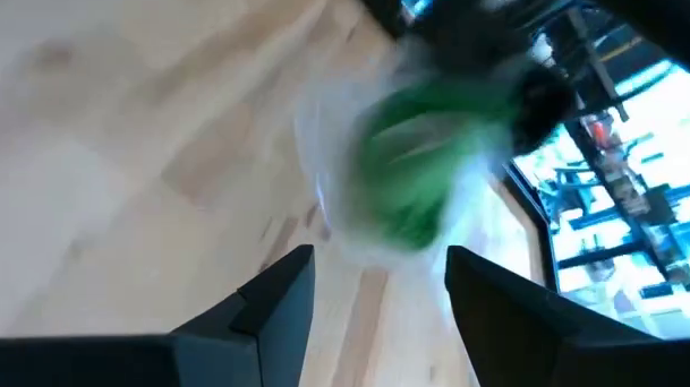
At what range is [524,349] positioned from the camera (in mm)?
67

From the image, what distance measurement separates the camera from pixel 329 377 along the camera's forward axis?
253mm

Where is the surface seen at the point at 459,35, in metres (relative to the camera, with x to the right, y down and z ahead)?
(0.056, -0.077, 0.178)

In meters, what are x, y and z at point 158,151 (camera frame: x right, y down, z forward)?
(-0.117, -0.027, 0.229)

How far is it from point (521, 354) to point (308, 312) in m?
0.050

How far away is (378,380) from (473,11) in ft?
0.852

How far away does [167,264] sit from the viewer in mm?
207

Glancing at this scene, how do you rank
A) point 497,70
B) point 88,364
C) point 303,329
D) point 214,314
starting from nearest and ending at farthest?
point 88,364
point 214,314
point 303,329
point 497,70

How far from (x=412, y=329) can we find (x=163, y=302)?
0.733ft

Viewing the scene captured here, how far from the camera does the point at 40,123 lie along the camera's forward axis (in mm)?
189

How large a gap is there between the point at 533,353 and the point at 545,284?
26.44 inches

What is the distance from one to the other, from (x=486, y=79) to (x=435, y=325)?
26.7 cm

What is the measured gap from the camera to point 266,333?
0.208ft

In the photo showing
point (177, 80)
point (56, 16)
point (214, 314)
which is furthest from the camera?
point (177, 80)

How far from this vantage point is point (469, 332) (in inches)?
3.51

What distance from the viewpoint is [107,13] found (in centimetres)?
24.1

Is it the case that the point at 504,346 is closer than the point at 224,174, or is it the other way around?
the point at 504,346

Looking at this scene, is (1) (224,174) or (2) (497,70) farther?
(1) (224,174)

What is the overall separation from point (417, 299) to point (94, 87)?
1.021ft

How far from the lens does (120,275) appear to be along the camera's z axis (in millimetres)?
188

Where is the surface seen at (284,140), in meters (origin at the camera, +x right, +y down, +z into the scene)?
(-0.051, -0.045, 0.315)

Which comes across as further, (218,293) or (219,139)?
(219,139)

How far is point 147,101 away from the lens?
0.238 m
